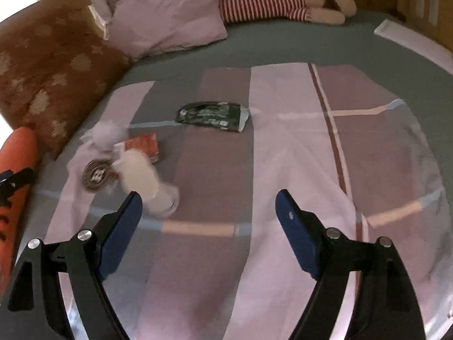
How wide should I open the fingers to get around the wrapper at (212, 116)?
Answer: Close to 1.8 inches.
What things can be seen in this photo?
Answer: Pillows, a striped blanket, a dark green packet, a round dark item, a blurry white object, a small orange-red item and gripper fingers.
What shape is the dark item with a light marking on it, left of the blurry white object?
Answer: Round.
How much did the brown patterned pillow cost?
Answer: Can't tell from the photo.
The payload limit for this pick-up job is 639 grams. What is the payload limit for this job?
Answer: The payload limit is 639 grams.
